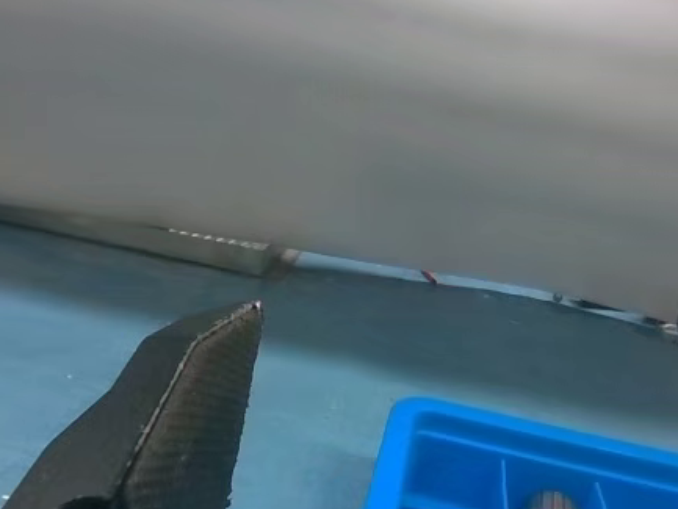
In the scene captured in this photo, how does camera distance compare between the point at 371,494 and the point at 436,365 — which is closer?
the point at 371,494

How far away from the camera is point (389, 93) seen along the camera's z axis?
24.67 inches

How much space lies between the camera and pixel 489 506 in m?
0.315

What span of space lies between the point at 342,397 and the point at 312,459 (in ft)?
0.264

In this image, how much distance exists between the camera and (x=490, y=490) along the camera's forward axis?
0.316 m

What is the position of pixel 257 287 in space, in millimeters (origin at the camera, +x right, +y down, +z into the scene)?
(-79, 33, 623)

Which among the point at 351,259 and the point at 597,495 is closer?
the point at 597,495

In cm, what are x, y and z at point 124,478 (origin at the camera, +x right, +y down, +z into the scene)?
(-2.1, 2.2, 6.3)

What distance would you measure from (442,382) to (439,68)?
317 millimetres

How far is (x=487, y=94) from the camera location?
61.7cm

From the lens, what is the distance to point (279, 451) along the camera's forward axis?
1.201 ft

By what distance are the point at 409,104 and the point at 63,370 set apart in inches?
15.75

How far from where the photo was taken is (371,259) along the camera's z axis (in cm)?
69.2

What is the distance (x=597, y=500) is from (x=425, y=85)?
0.439m

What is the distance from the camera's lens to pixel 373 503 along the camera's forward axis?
252 mm

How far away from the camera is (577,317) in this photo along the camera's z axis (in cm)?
66.9

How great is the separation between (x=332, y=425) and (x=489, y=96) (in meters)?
0.380

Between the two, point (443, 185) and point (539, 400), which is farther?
point (443, 185)

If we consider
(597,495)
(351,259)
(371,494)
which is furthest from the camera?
(351,259)

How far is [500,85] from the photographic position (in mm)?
611

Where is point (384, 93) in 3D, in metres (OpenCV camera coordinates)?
(0.047, -0.164, 0.627)

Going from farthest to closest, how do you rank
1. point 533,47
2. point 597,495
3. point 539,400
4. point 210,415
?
point 533,47
point 539,400
point 597,495
point 210,415

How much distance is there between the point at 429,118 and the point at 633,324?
329 mm
